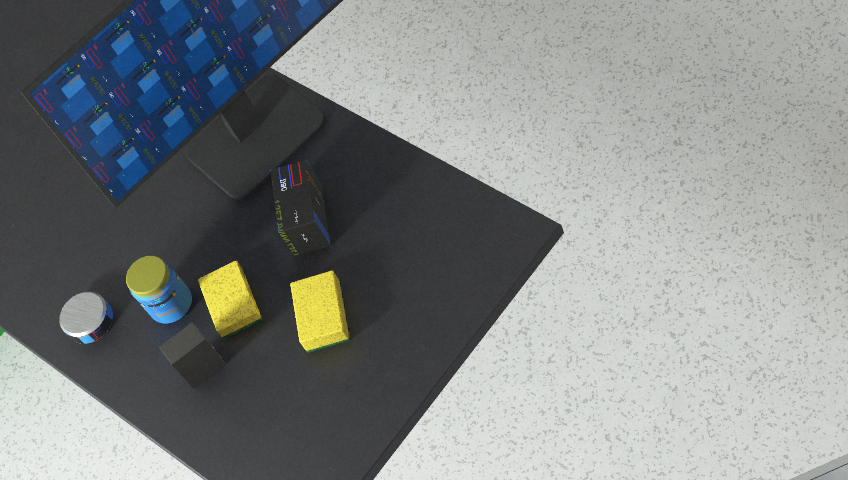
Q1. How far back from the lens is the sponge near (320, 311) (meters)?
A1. Around 2.49 m

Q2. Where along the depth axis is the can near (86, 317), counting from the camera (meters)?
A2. Around 2.61 m

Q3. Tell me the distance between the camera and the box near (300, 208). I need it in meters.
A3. Around 2.55 m

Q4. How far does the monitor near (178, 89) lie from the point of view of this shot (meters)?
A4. Around 2.55 m

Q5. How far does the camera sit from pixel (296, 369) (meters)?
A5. Around 2.50 m

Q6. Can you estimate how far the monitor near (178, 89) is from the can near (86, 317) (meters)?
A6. Around 0.41 m

